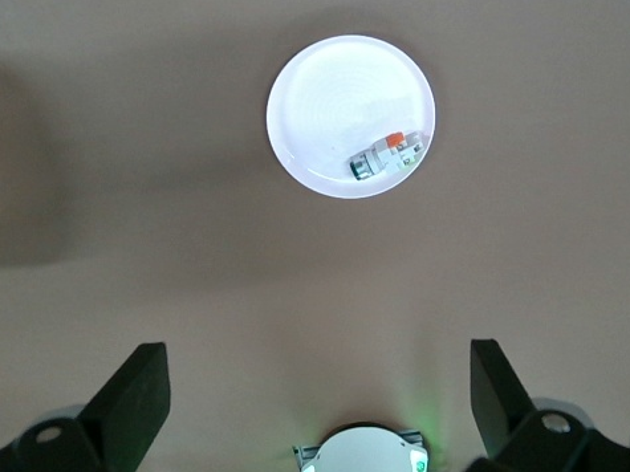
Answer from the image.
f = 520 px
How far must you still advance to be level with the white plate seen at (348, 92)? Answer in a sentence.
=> The approach-axis offset between the TCP and the white plate seen at (348, 92) is 41.1 cm.
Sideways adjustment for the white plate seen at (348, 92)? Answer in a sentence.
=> Centering the tool tip on the white plate seen at (348, 92) calls for a sideways translation of 0.9 cm to the right.
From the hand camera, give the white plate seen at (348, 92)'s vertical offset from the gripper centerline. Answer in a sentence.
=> In the wrist view, the vertical jog that puts the tool tip in line with the white plate seen at (348, 92) is 9.1 cm up.
